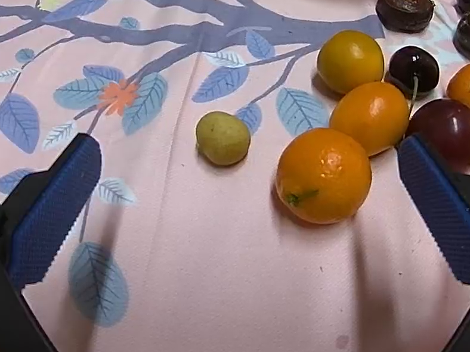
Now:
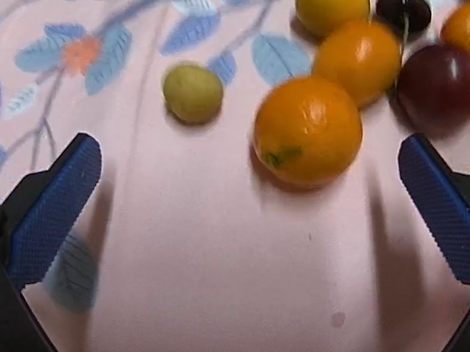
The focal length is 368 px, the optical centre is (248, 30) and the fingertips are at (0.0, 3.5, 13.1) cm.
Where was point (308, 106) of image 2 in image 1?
[326, 154]
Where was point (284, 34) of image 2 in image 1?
[306, 89]
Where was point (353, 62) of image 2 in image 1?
[367, 118]
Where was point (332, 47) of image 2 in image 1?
[349, 103]
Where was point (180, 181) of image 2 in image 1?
[208, 215]
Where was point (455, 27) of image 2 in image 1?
[460, 85]
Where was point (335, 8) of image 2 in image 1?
[353, 68]
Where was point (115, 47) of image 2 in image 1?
[151, 93]
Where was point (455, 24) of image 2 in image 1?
[461, 82]
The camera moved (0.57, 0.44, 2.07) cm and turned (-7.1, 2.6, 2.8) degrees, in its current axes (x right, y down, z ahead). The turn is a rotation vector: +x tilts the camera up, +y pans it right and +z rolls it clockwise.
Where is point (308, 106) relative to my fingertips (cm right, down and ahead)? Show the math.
In image 1: (326, 154)
Lens distortion: small
Corrected for the turn = (326, 154) rotated by (7.1, -2.6, -2.8) degrees = (311, 101)
Parallax in y = 101 − 106 = -5 px, too small to triangulate
Depth by eye ≈ 11.9 cm
Right of the camera = (x − centre x) × depth ÷ focal length = (308 − 248) × 11.9 ÷ 368 = 1.9 cm
Down from the camera = (y − centre y) × depth ÷ focal length = (106 − 30) × 11.9 ÷ 368 = 2.5 cm
Offset = (right, down, depth) − fingertips = (1.9, 2.5, 11.9) − (0.0, 3.5, 13.1) = (1.9, -1.0, -1.2) cm
Between the fingers? maybe
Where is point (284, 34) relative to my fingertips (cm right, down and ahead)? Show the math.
In image 1: (306, 89)
Lens distortion: small
Corrected for the turn = (306, 89) rotated by (7.1, -2.6, -2.8) degrees = (290, 40)
Parallax in x = 290 − 284 = 6 px, too small to triangulate
Depth by eye ≈ 18.7 cm
Right of the camera = (x − centre x) × depth ÷ focal length = (284 − 248) × 18.7 ÷ 368 = 1.8 cm
Down from the camera = (y − centre y) × depth ÷ focal length = (34 − 30) × 18.7 ÷ 368 = 0.2 cm
Offset = (right, down, depth) − fingertips = (1.8, 0.2, 18.7) − (0.0, 3.5, 13.1) = (1.8, -3.3, 5.6) cm
Between the fingers? no
